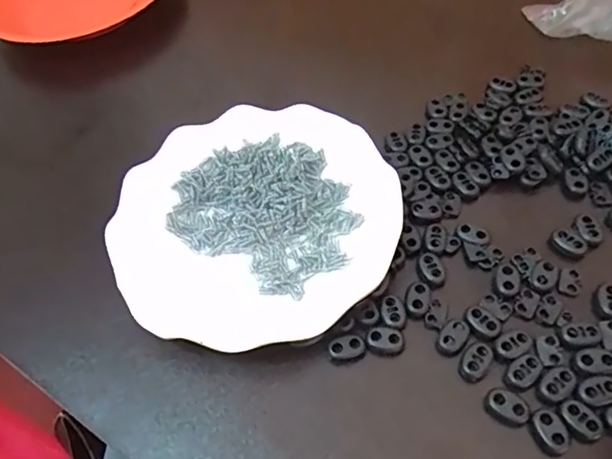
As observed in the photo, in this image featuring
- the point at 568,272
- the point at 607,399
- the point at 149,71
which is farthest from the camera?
the point at 149,71

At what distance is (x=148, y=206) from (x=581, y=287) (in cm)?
27.4

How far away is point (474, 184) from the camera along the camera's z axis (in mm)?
349

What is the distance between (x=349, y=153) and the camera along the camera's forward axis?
1.174 feet

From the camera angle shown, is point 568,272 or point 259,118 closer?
point 568,272

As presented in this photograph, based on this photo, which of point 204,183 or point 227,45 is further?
point 227,45

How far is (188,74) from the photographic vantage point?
54.0 cm

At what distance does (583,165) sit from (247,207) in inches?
8.87

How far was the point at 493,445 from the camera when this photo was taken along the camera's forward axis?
0.272m

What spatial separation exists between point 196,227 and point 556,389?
0.772 ft

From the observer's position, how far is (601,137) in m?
0.352

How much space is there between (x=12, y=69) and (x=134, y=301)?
0.308 meters

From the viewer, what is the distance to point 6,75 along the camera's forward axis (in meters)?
0.479

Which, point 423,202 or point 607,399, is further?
point 423,202

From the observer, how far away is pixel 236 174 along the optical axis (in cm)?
35.9

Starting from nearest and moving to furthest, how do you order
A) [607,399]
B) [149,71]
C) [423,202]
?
1. [607,399]
2. [423,202]
3. [149,71]

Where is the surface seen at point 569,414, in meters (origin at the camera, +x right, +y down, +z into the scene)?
(0.133, 0.093, 0.263)

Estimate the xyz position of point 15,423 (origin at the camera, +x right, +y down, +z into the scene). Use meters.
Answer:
(-0.474, 0.317, 0.847)

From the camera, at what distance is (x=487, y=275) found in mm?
317

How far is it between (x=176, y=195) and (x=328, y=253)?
11.6 centimetres

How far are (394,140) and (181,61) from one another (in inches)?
10.57

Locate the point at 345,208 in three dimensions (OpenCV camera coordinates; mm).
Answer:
(26, -14, 341)

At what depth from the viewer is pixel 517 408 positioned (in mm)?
266
